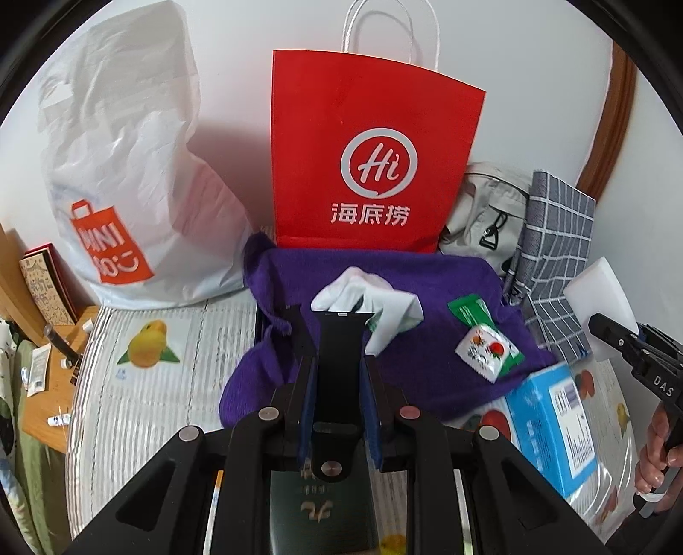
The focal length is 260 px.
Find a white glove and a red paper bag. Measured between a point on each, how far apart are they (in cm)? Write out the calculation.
White glove: pixel (397, 311), depth ≈ 25.5 cm
Red paper bag: pixel (373, 139), depth ≈ 22.8 cm
Gap in the image plane ≈ 17.3 cm
Depth gap = 25.5 − 22.8 = 2.7 cm
Distance = √(gap in the image plane² + depth gap²) = √(17.3² + 2.7²) = 17.5 cm
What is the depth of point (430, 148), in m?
0.24
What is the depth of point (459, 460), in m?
0.06
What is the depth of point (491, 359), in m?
0.27
